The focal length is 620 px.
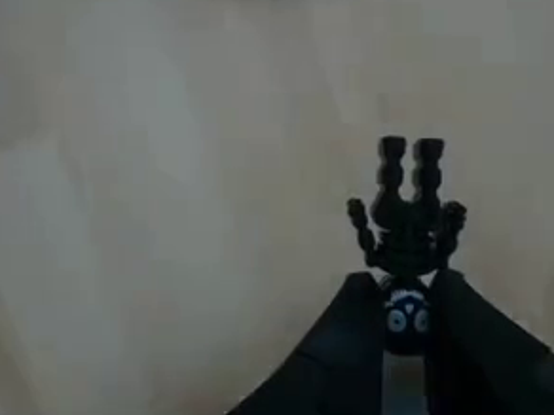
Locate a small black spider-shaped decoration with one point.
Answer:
(405, 222)

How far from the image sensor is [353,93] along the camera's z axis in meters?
0.176

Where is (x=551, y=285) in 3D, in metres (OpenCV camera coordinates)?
(0.081, 0.023, 0.174)

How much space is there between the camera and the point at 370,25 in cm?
17.1

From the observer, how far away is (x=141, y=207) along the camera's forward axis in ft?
0.650

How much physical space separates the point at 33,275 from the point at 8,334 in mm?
24

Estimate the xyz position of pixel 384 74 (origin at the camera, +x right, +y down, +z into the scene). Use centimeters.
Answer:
(3.1, -3.8, 17.3)

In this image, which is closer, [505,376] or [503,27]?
[505,376]

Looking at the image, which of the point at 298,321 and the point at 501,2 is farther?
the point at 298,321

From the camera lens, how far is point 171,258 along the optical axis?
200mm

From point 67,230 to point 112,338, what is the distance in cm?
3.9

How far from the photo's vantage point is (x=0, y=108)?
0.663 feet

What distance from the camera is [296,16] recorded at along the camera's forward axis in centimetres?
17.5

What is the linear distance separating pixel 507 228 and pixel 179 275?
102 millimetres

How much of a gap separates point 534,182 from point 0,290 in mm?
175

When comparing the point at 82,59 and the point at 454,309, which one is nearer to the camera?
the point at 454,309

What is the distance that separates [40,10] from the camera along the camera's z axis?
0.630ft

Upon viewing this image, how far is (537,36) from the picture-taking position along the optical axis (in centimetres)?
16.1
